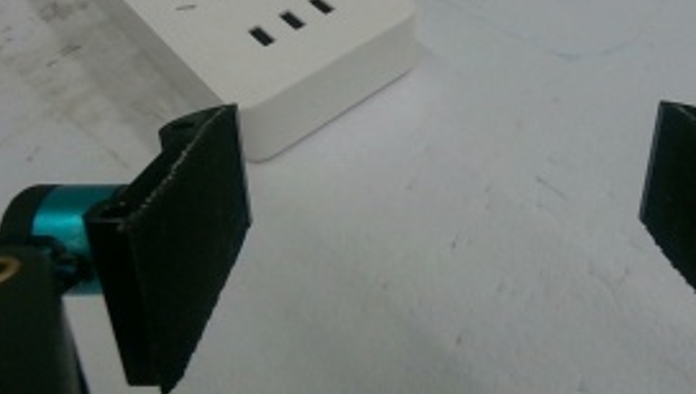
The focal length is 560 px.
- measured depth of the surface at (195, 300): 0.093 m
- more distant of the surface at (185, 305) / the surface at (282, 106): the surface at (282, 106)
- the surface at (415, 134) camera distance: 0.212 m
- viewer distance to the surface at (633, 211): 0.185 m
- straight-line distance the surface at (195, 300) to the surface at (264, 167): 0.118 m
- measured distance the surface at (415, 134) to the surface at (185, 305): 0.139 m
